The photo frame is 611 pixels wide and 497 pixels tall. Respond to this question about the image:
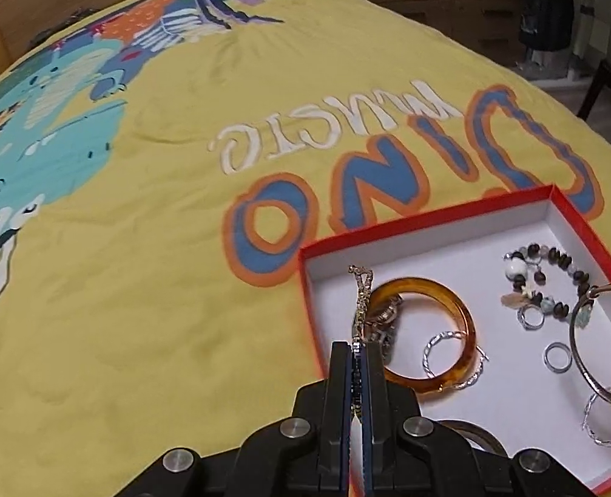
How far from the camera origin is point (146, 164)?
1.356ft

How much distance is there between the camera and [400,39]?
0.576 meters

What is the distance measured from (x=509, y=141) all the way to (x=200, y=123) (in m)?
0.372

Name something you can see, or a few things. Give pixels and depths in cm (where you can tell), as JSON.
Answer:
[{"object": "bangle", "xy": [587, 376]}, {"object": "chain", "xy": [361, 286]}, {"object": "box", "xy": [576, 222], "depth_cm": 22.0}]

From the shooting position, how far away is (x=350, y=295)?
254 mm

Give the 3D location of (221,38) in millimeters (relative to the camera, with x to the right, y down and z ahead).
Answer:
(-199, -458, 717)

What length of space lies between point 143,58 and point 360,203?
0.738 metres

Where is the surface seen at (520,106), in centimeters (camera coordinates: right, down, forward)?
(26.1, -18.0, 38.2)

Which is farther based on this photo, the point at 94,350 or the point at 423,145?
the point at 423,145

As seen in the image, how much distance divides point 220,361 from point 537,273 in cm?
22.9

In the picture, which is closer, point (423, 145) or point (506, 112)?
point (423, 145)

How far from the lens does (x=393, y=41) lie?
0.572 metres

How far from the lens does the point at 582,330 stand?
0.651 ft

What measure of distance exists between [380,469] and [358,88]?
466 millimetres

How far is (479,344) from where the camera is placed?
0.698ft

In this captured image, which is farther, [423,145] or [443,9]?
[443,9]

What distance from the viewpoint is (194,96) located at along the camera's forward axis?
51.7 centimetres

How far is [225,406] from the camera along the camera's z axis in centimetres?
21.3
